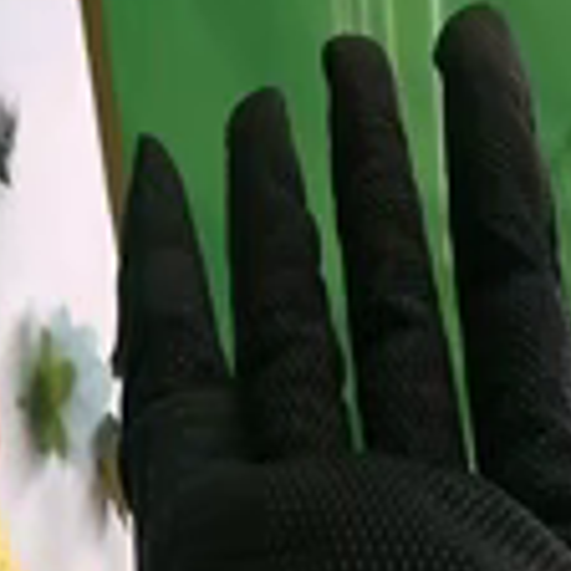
(1) I need the depth offset of pixel x=242, y=43 relative to pixel x=2, y=333, please.
1) 1.025 m 2) 1.646 m
Solution: 1
(2) depth from camera for pixel x=104, y=507
1) 2.976 m 2) 0.803 m 3) 0.417 m 4) 1.546 m
Solution: 3
(3) nearer the camera? pixel x=145, y=109 or pixel x=99, y=491
1) pixel x=99, y=491 2) pixel x=145, y=109
Solution: 1
